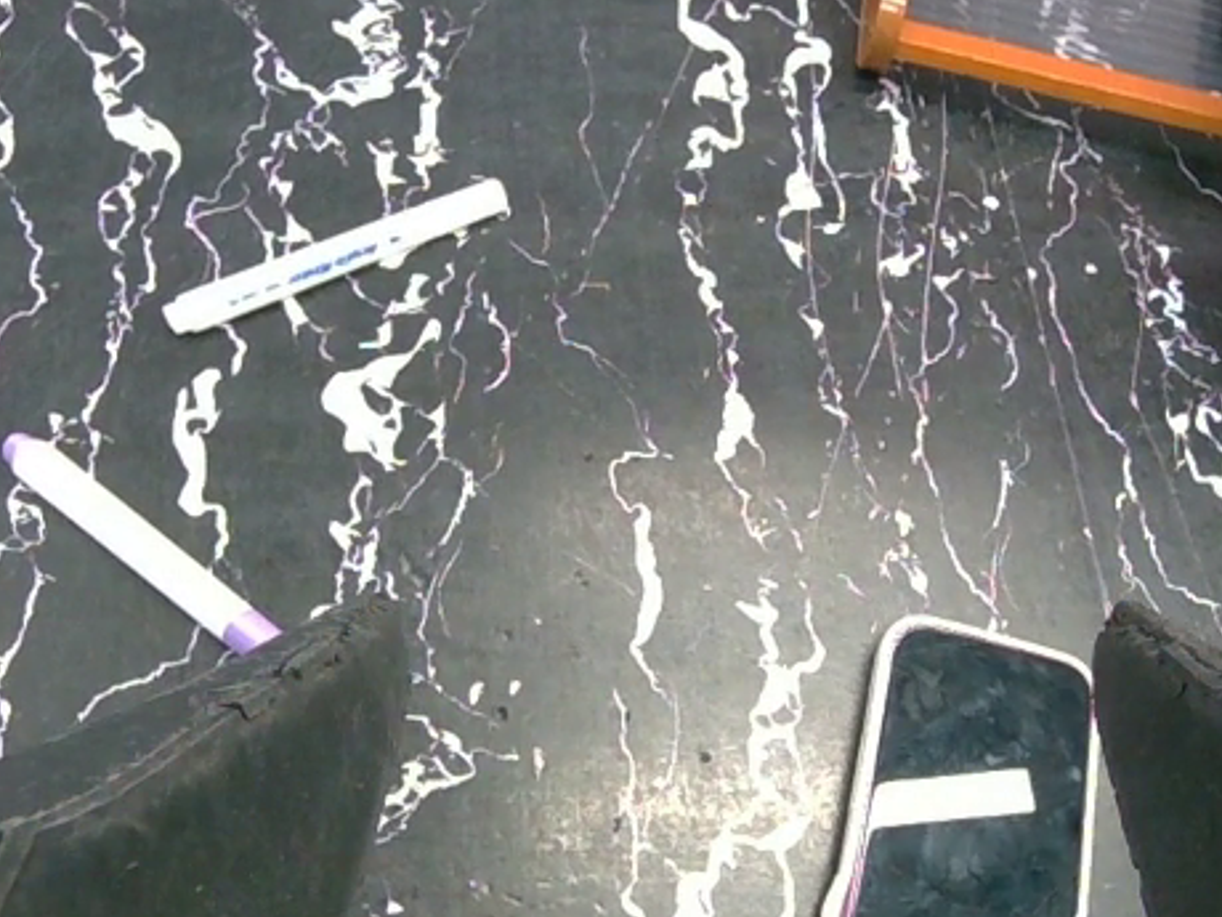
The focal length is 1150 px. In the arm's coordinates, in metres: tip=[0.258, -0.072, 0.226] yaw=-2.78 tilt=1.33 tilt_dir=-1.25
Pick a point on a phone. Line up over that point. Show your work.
Phone: pixel (955, 897)
Where the gripper would land: (615, 854)
Offset right in the image ≈ 0.101 m
Offset up in the image ≈ -0.011 m
Image right, in the arm's axes = (cos(yaw), sin(yaw)) = (cos(-2.78), sin(-2.78)) = (-0.935, -0.354)
Image up, in the arm's axes = (-sin(yaw), cos(yaw)) = (0.354, -0.935)
Move = offset right · image right + offset up · image up = 0.101 · (-0.935, -0.354) + (-0.011) · (0.354, -0.935) = (-0.098, -0.025) m
Target = tip + move = (0.258, -0.072) + (-0.098, -0.025) = (0.160, -0.097) m
Length of the move = √((-0.098)² + (-0.025)²) = 0.101 m
Already lined up (within 0.02 m)? 0.101 ≥ 0.02, so no
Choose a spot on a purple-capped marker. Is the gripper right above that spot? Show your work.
Purple-capped marker: pixel (46, 471)
Where the gripper would land: (615, 854)
Offset right in the image ≈ -0.182 m
Offset up in the image ≈ 0.105 m
Image right, in the arm's axes = (cos(yaw), sin(yaw)) = (cos(-2.78), sin(-2.78)) = (-0.935, -0.354)
Image up, in the arm's axes = (-sin(yaw), cos(yaw)) = (0.354, -0.935)
Move = offset right · image right + offset up · image up = -0.182 · (-0.935, -0.354) + 0.105 · (0.354, -0.935) = (0.207, -0.034) m
Target = tip + move = (0.258, -0.072) + (0.207, -0.034) = (0.465, -0.106) m
Length of the move = √(0.207² + (-0.034)²) = 0.210 m
Lined up (within 0.02 m)? 0.210 ≥ 0.02, so no
